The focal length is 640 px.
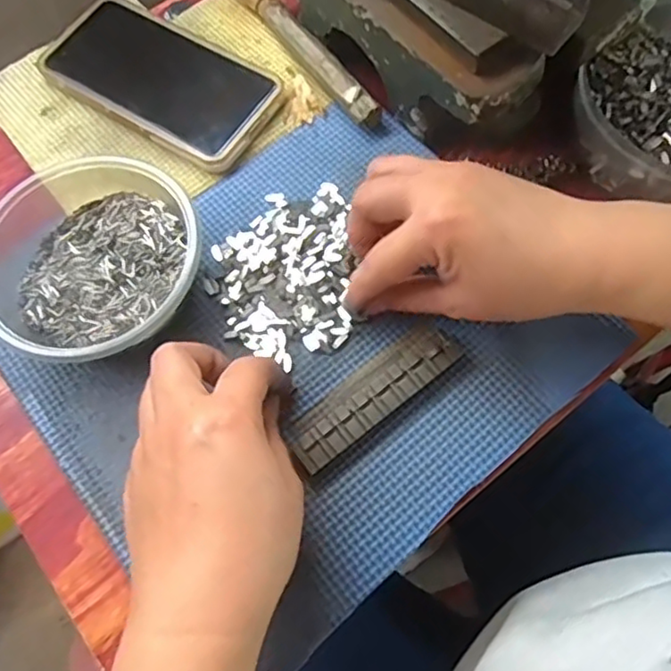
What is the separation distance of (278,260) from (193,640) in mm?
202

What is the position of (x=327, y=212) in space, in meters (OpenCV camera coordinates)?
(-0.005, -0.072, 0.372)

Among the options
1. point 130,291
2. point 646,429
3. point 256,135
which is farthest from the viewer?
point 646,429

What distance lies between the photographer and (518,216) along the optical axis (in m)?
0.279

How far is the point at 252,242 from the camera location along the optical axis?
36.4 centimetres

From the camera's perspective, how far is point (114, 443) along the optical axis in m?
0.333

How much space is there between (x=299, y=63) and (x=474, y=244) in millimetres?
220

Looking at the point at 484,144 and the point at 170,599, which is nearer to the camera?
the point at 170,599

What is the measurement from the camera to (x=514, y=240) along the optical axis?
0.906 ft

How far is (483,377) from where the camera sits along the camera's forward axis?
13.08 inches

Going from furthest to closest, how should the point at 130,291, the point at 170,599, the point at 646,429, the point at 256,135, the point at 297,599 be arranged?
the point at 646,429 → the point at 256,135 → the point at 130,291 → the point at 297,599 → the point at 170,599

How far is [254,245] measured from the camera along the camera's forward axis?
0.363 meters

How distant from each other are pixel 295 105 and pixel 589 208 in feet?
0.670

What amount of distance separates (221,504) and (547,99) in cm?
30.5

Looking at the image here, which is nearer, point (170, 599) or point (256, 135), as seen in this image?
point (170, 599)

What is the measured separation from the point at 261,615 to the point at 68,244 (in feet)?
0.751

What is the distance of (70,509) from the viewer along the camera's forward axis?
33.2 cm

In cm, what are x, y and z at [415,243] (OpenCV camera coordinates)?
(3.6, -4.1, 28.4)

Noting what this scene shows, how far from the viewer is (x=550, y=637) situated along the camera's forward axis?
32.9 centimetres

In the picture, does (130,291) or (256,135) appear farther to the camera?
(256,135)

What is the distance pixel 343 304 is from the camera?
1.144ft

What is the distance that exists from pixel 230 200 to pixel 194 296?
66 millimetres

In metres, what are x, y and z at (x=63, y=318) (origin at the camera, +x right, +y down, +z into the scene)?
(-0.142, -0.009, 0.336)
